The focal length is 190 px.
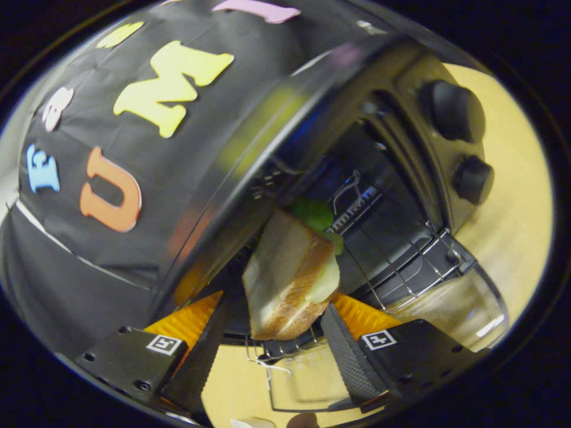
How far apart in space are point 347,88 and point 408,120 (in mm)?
34

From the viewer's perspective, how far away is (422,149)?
0.07 metres

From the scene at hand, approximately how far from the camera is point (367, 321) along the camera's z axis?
84mm

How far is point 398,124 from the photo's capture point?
2.56 inches

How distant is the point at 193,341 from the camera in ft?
0.21

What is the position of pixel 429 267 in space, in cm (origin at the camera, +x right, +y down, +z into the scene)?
(12.5, 5.2, 12.3)

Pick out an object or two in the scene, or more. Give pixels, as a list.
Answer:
- pale tabletop (510, 226)
- wire rack (408, 261)
- toaster oven (408, 196)
- sandwich (292, 277)

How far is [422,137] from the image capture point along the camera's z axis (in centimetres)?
6.5

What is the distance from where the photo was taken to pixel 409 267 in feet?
0.46

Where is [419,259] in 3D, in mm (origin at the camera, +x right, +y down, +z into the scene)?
(121, 45, 135)

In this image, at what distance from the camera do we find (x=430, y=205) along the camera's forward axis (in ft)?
0.34

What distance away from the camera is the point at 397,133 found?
69mm
